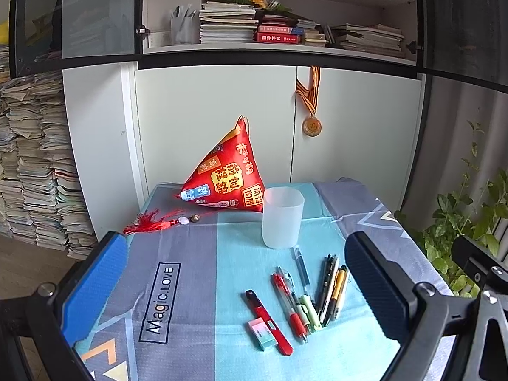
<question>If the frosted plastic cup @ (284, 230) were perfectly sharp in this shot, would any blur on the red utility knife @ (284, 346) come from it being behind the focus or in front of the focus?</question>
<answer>in front of the focus</answer>
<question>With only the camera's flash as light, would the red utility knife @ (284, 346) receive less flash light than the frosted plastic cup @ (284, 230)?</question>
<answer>no</answer>
